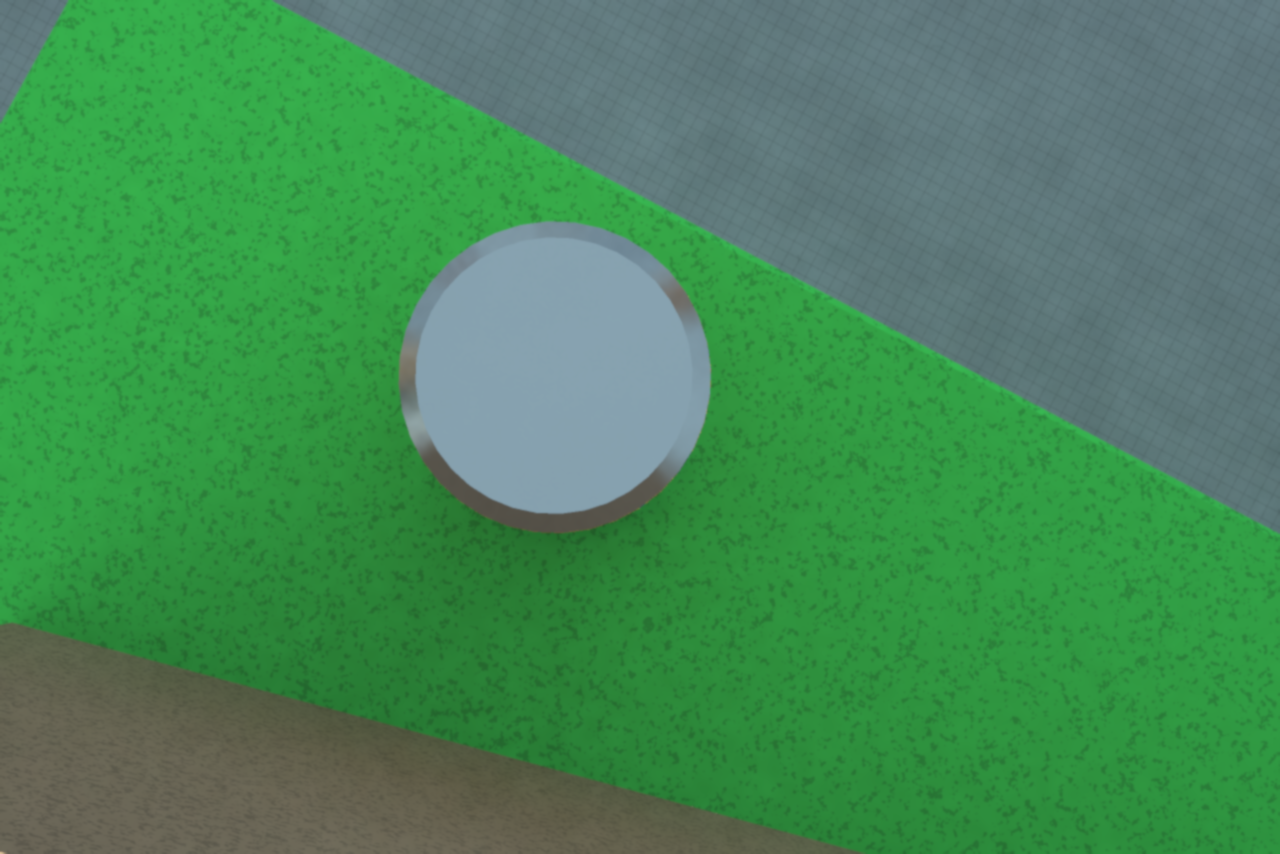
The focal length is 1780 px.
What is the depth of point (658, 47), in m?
1.15
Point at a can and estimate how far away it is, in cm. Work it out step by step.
Position in the image: (554, 377)
Endpoints: (399, 377), (710, 377)
Apparent span = 710 − 399 = 311 px
Physical span ≈ 6.5 cm
Depth = focal length × physical span ÷ apparent span = 1780 × 6.5 ÷ 311 = 37.2 cm
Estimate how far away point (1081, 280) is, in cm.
115.0
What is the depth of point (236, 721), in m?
0.43
